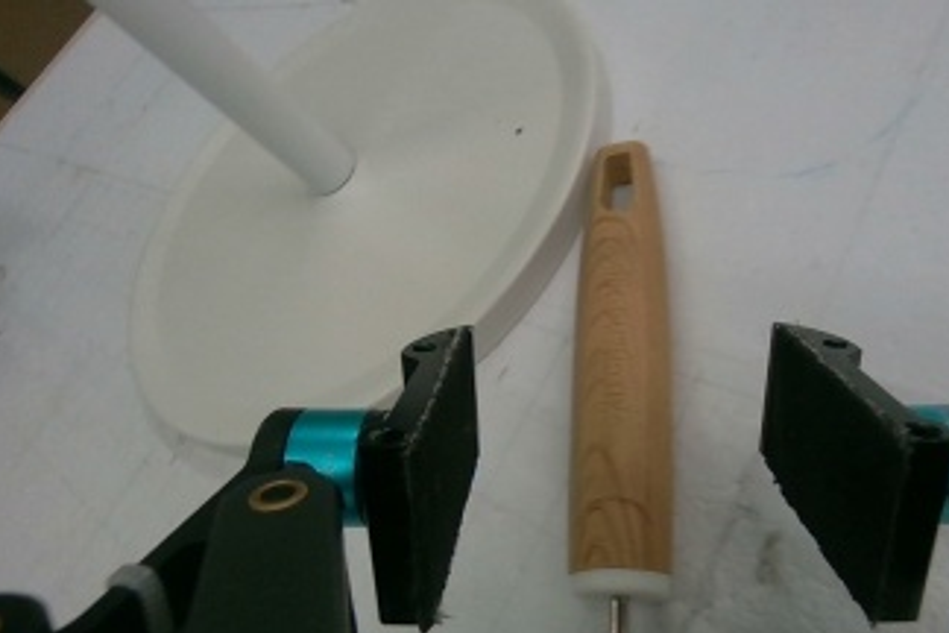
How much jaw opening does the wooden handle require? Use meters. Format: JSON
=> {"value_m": 0.022}
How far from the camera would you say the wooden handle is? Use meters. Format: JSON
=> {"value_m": 0.149}
